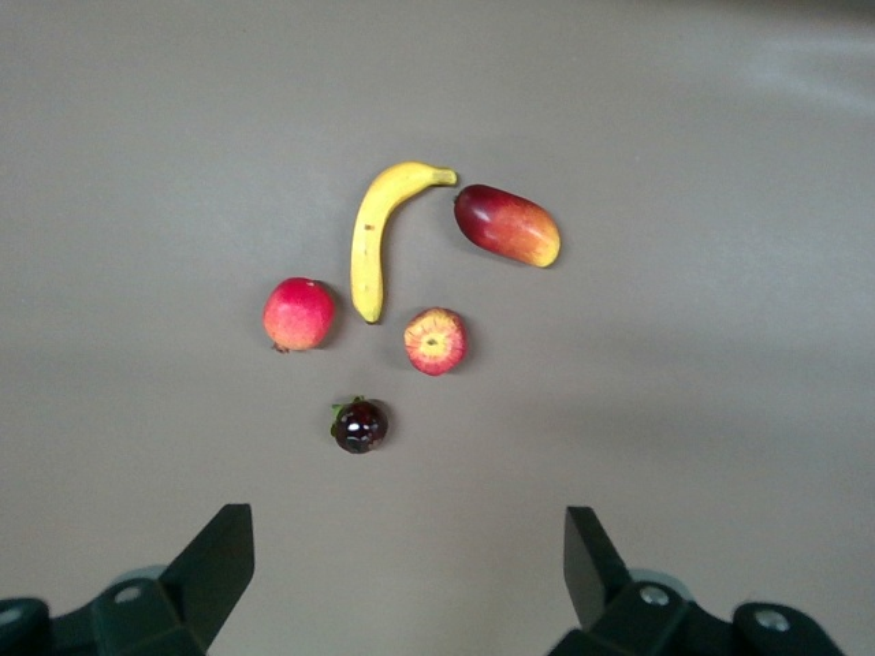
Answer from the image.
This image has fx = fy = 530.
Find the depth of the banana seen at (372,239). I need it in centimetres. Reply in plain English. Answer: I'd say 57.8 cm.
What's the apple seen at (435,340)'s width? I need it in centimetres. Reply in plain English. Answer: Probably around 6.5 cm.
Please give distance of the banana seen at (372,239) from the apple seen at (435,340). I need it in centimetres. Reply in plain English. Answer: They're about 13.2 cm apart.
